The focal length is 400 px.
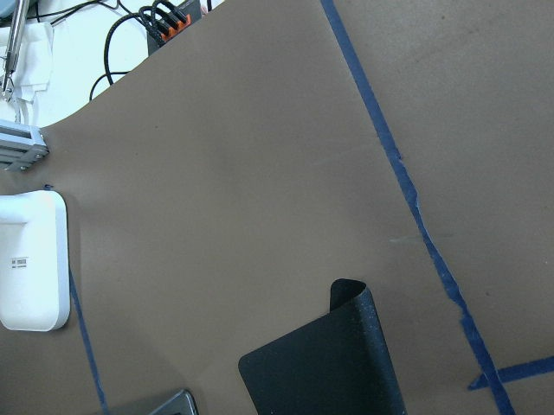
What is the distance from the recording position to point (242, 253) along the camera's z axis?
387 millimetres

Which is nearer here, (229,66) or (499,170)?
(499,170)

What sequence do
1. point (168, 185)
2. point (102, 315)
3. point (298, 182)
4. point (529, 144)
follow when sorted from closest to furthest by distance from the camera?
1. point (529, 144)
2. point (298, 182)
3. point (168, 185)
4. point (102, 315)

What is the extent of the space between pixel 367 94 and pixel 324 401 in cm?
26.3

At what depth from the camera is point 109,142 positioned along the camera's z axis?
466 millimetres

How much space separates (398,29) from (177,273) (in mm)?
312

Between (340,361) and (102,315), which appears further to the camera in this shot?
(102,315)

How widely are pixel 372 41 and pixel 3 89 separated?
25.53 inches

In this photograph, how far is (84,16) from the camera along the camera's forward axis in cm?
64.3

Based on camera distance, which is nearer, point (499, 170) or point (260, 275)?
point (499, 170)

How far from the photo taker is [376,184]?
33.5 cm

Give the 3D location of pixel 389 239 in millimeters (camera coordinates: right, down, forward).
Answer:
(92, 28, 328)

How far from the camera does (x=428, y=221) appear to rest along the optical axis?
0.32 metres

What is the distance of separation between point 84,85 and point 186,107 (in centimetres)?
31.4

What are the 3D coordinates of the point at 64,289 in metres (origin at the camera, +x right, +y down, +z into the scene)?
(-0.255, 0.099, 0.478)

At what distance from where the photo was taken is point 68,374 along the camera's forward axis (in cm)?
48.1

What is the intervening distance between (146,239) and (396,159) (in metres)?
0.27

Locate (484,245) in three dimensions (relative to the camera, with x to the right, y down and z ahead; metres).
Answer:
(0.154, 0.030, 0.299)

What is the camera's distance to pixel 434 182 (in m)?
0.32

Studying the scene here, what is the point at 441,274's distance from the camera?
31.1 centimetres

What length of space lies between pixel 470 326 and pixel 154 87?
38.4cm

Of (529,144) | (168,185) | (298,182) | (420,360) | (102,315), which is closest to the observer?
(529,144)

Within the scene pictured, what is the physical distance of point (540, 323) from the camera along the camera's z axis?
0.28 m
